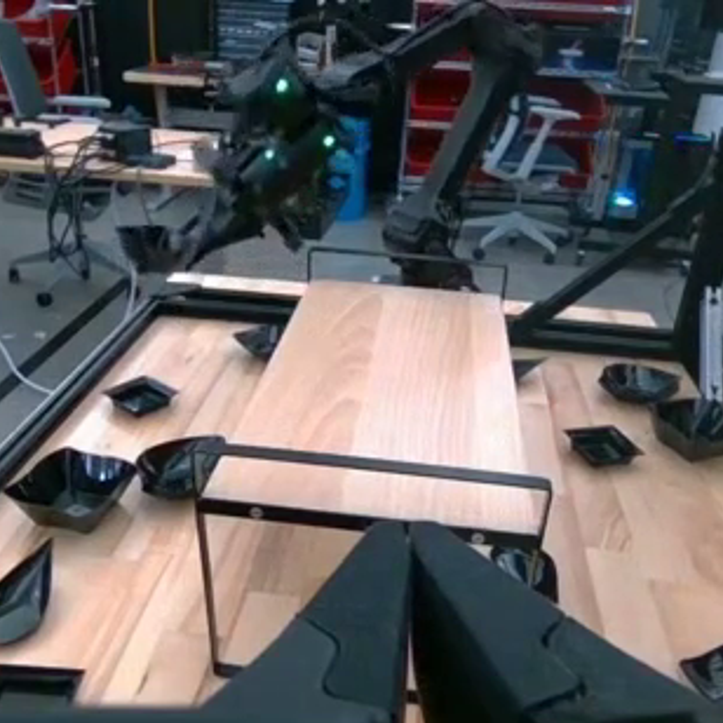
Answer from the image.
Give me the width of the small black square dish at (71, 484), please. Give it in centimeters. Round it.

8 centimeters.

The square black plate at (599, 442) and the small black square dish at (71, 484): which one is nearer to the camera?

The small black square dish.

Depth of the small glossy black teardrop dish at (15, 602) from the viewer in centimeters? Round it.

55 centimeters.

